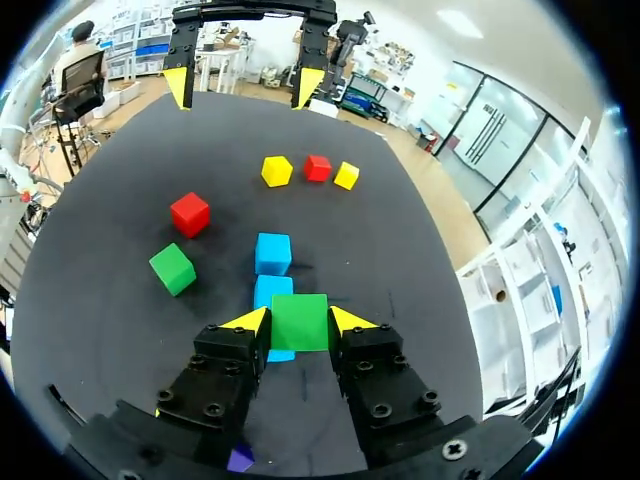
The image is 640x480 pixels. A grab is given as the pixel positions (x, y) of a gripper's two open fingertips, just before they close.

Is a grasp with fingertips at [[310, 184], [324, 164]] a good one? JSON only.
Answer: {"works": true}

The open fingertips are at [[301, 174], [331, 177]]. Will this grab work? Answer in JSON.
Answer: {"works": true}

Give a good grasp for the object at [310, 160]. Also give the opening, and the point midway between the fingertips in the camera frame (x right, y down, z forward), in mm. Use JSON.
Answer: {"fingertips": [[299, 169], [330, 175]], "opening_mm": 54, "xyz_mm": [15, -98, 330]}

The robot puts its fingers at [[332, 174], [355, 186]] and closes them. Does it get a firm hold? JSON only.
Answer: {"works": true}

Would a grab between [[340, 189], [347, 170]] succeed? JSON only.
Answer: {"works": true}

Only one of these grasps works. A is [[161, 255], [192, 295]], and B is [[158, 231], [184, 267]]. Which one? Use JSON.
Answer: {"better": "A", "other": "finger_hits_object"}

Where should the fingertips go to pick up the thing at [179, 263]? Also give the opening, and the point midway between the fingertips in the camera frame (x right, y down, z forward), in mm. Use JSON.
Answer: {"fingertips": [[156, 297], [196, 256]], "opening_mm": 58, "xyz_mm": [-119, 40, 165]}

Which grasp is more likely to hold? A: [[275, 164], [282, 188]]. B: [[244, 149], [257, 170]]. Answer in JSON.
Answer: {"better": "A", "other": "finger_hits_object"}

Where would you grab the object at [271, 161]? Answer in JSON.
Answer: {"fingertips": [[259, 164], [288, 189]]}

